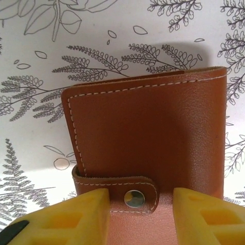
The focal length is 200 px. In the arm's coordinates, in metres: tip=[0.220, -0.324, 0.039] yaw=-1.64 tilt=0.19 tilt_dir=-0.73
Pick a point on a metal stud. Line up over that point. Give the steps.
Metal stud: pixel (135, 198)
Going straight down, the gripper lands at: (141, 196)
Gap right in the image ~ -0.003 m
Gap up in the image ~ 0.002 m
Image right, in the arm's axes = (cos(yaw), sin(yaw)) = (cos(-1.64), sin(-1.64)) = (-0.069, -0.998)
Image up, in the arm's axes = (-sin(yaw), cos(yaw)) = (0.998, -0.069)
Move = gap right * image right + gap up * image up = -0.003 * (-0.069, -0.998) + 0.002 * (0.998, -0.069) = (0.002, 0.003) m
Goal = tip + move = (0.220, -0.324) + (0.002, 0.003) = (0.222, -0.321) m
Distance to move = sqrt(0.002**2 + 0.003**2) = 0.004 m
Lined up before moving (within 0.02 m)? 0.004 < 0.02, so yes
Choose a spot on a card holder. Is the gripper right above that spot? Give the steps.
Card holder: pixel (146, 138)
Going straight down, the gripper lands at: (141, 196)
Gap right in the image ~ 0.002 m
Gap up in the image ~ 0.028 m
Image right, in the arm's axes = (cos(yaw), sin(yaw)) = (cos(-1.64), sin(-1.64)) = (-0.069, -0.998)
Image up, in the arm's axes = (-sin(yaw), cos(yaw)) = (0.998, -0.069)
Move = gap right * image right + gap up * image up = 0.002 * (-0.069, -0.998) + 0.028 * (0.998, -0.069) = (0.028, -0.004) m
Goal = tip + move = (0.220, -0.324) + (0.028, -0.004) = (0.248, -0.328) m
Distance to move = sqrt(0.028**2 + (-0.004)**2) = 0.028 m
Lined up (within 0.02 m)? 0.028 >= 0.02, so no
